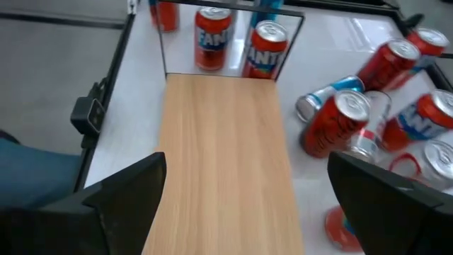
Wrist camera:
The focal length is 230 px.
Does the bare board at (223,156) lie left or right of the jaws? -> left
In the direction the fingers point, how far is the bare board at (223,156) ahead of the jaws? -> 8.0 inches
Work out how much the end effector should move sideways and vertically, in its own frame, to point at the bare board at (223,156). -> left: 0.6 inches and down: 4.0 inches
